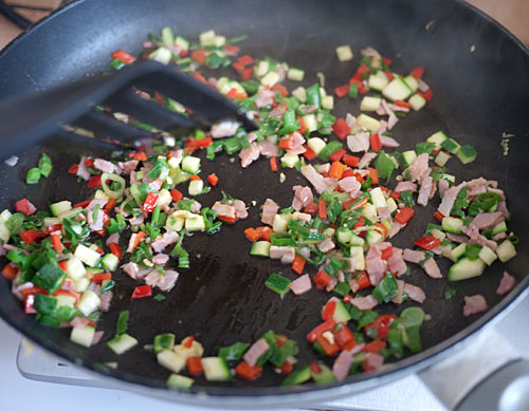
Prompt: Figure out the length of the diced ham piece @ 345,362. Use meters.
Response: 0.019 m

Prompt: Find the true width of the diced red bell pepper @ 381,324. Use meters.
Response: 0.010 m

Prompt: Tell me the width of the diced zucchini @ 466,269 in the real world. Use meters.
Response: 0.010 m

Prompt: What's your best estimate of how long the diced zucchini @ 466,269 is, in meters?
Response: 0.018 m

